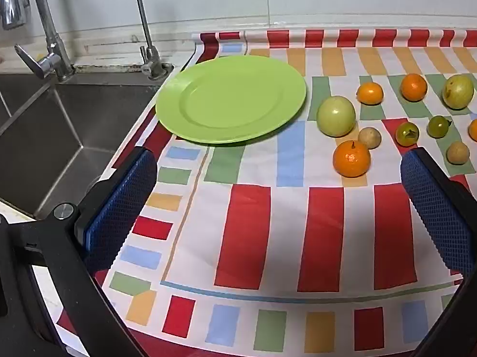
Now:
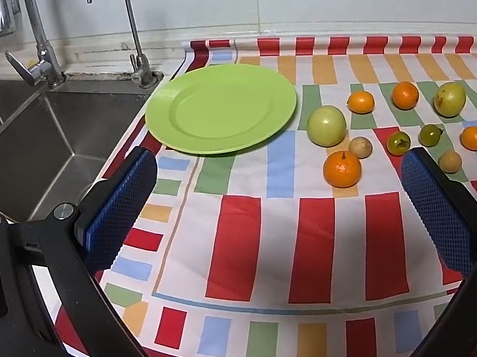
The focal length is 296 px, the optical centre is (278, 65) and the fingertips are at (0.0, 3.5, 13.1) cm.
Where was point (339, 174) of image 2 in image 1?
[349, 164]
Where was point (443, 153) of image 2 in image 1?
[450, 145]
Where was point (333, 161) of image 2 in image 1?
[343, 150]
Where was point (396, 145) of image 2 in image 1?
[405, 136]
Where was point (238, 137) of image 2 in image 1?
[247, 126]
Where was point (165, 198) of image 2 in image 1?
[175, 187]
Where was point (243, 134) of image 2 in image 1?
[252, 124]
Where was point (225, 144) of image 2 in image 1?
[235, 133]
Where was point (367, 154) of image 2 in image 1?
[377, 144]
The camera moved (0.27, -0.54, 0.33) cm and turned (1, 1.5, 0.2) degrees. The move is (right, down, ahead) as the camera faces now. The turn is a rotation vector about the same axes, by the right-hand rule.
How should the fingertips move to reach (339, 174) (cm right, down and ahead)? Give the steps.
Same point in image 1: (349, 164)
Lens distortion: small
Corrected for the turn = (349, 164) rotated by (-1, -1.5, -0.2) degrees = (342, 169)
Parallax in y = 169 - 174 = -5 px, too small to triangulate
Depth by eye ≈ 28.3 cm
Right of the camera ≈ 6.3 cm
Down from the camera ≈ 11.2 cm
From the fingertips = (right, down, depth) - fingertips = (6.3, 11.2, 28.3) - (0.0, 3.5, 13.1) = (6.3, 7.7, 15.2) cm
Is that point where the fingertips would close? no
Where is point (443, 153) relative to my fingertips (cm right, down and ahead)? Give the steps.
Same point in image 1: (450, 145)
Lens distortion: too large to triangulate
Depth by eye ≈ 29.6 cm
Right of the camera ≈ 19.2 cm
Down from the camera ≈ 10.4 cm
From the fingertips = (right, down, depth) - fingertips = (19.2, 10.4, 29.6) - (0.0, 3.5, 13.1) = (19.2, 6.9, 16.5) cm
Is that point where the fingertips would close? no
